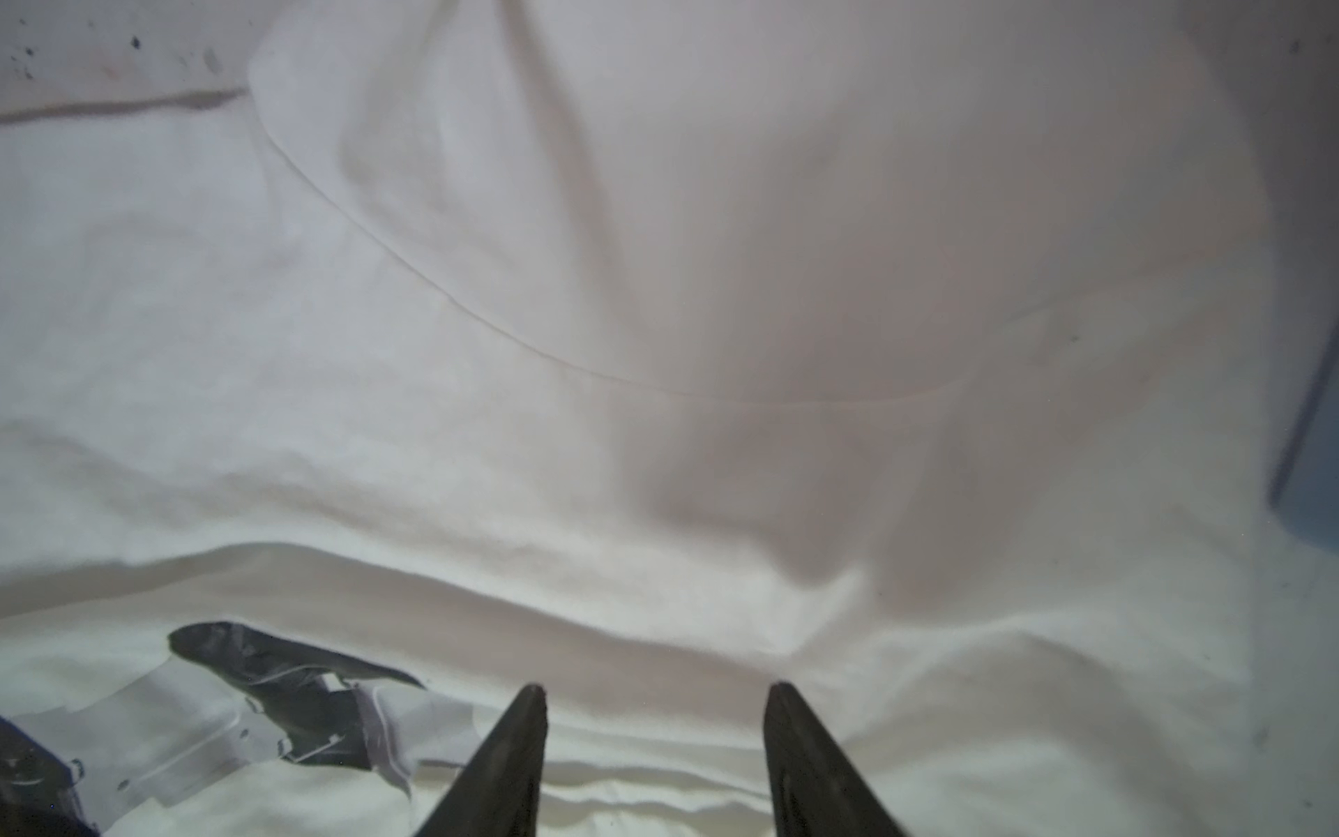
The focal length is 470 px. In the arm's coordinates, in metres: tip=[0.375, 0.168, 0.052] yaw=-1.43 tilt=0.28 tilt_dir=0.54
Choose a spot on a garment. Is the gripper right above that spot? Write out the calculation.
Garment: pixel (653, 356)
Going straight down, the gripper lands at: (667, 604)
Error right in the picture: about -0.004 m
Error up in the picture: about 0.064 m
Picture right, in the arm's axes = (cos(yaw), sin(yaw)) = (cos(-1.43), sin(-1.43)) = (0.140, -0.990)
Picture up, in the arm's axes = (-sin(yaw), cos(yaw)) = (0.990, 0.140)
Move = error right * picture right + error up * picture up = -0.004 * (0.140, -0.990) + 0.064 * (0.990, 0.140) = (0.063, 0.013) m
Goal = tip + move = (0.375, 0.168) + (0.063, 0.013) = (0.438, 0.181) m
Length of the move = sqrt(0.063^2 + 0.013^2) = 0.064 m
Lined up (within 0.02 m)? 0.064 >= 0.02, so no
